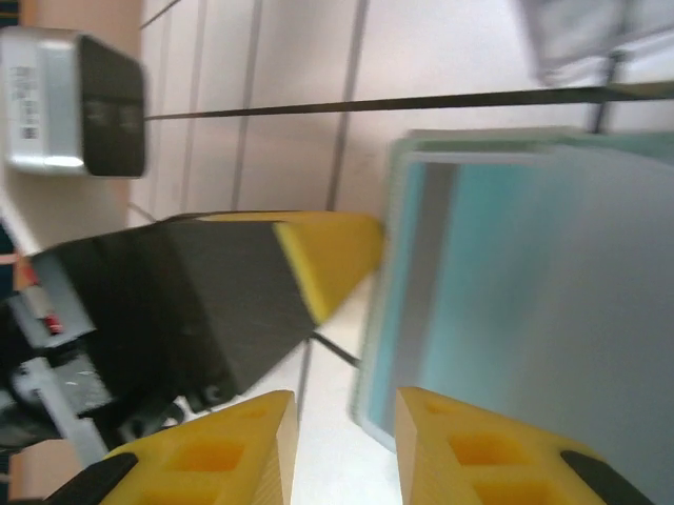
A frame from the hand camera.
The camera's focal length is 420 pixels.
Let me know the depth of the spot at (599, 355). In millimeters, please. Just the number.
96
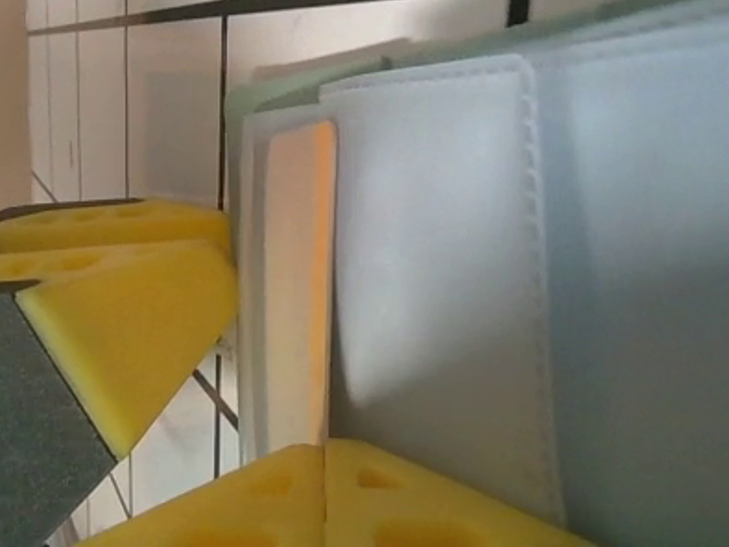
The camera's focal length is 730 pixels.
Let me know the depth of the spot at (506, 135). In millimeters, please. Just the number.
77
